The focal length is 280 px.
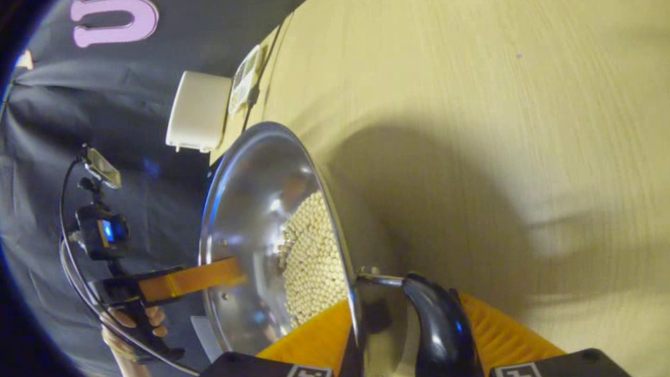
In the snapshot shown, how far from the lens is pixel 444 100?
163 millimetres

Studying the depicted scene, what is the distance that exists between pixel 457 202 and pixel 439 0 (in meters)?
0.191

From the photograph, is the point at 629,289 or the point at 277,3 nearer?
the point at 629,289

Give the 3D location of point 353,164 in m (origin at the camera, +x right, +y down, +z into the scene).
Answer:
(0.015, -0.023, 0.234)

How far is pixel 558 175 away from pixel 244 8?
1.848ft

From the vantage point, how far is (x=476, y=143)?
0.472 feet

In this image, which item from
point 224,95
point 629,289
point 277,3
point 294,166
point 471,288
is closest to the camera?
point 629,289

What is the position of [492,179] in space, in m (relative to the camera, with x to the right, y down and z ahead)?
(0.087, -0.006, 0.135)

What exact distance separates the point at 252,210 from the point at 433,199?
0.193 meters

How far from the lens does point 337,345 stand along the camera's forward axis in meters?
0.087

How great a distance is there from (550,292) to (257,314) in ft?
0.925

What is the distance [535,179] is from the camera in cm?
11.4

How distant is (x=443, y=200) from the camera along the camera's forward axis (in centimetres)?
16.1

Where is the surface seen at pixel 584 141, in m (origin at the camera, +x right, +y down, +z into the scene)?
(0.120, -0.027, 0.093)

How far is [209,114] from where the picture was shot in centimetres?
68.7

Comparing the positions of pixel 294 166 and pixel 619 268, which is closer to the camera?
pixel 619 268

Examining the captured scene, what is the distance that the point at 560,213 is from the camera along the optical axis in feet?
0.337

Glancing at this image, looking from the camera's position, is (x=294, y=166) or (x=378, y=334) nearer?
(x=378, y=334)

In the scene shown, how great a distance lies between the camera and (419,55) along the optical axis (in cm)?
18.2

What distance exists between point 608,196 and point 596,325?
0.258ft

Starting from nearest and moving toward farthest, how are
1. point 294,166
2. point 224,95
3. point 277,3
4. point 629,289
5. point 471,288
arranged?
point 629,289
point 471,288
point 294,166
point 277,3
point 224,95

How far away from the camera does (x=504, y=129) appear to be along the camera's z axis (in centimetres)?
12.9

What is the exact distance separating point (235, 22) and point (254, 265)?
1.658 feet
